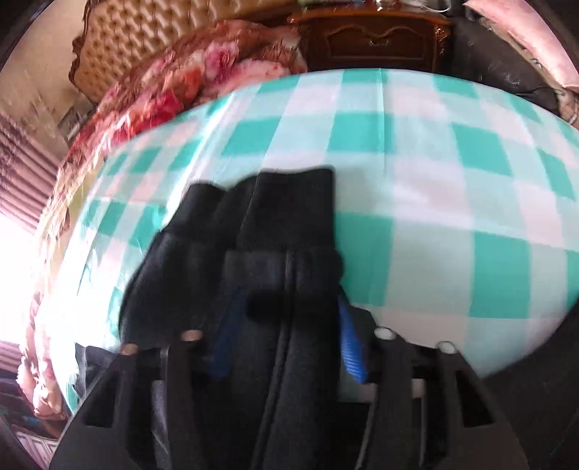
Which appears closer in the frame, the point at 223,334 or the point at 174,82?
the point at 223,334

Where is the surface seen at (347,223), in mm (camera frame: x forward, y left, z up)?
(151, -40, 10)

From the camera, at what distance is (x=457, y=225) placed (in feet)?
0.407

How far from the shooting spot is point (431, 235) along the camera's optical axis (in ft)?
0.422

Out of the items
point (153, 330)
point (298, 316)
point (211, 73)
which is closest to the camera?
point (298, 316)

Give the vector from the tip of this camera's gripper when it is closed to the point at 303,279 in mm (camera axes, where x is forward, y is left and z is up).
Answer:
(-4, -9, 11)

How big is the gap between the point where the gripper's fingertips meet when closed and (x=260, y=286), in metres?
0.018

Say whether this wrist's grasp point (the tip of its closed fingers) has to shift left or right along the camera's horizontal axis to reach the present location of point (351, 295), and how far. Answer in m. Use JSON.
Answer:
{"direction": "right", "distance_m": 0.039}

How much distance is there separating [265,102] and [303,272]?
22.3 cm

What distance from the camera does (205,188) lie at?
0.201 m

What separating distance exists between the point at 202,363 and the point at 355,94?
263 mm

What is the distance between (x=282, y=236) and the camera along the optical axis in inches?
5.93

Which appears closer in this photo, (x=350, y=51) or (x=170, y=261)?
(x=170, y=261)

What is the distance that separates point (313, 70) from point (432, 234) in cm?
83.1

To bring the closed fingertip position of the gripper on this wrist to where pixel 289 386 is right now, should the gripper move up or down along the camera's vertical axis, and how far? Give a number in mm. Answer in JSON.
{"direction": "down", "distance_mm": 43}

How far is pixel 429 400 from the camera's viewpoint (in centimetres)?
5.0

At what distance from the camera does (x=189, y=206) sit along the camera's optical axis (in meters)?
0.195

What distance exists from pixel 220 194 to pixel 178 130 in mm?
221

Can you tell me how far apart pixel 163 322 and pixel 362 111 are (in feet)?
0.849

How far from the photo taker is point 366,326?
3.28 inches

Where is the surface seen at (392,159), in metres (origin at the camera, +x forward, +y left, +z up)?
(0.158, -0.083, 0.063)

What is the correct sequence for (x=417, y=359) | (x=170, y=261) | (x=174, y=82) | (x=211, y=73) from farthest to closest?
(x=211, y=73), (x=174, y=82), (x=170, y=261), (x=417, y=359)

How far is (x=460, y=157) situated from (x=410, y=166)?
5.2 cm

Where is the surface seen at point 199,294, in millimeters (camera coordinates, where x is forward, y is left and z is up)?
(149, 65, -41)

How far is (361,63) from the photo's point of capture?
1.905 feet

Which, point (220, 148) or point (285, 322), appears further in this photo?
point (220, 148)

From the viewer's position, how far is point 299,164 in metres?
0.185
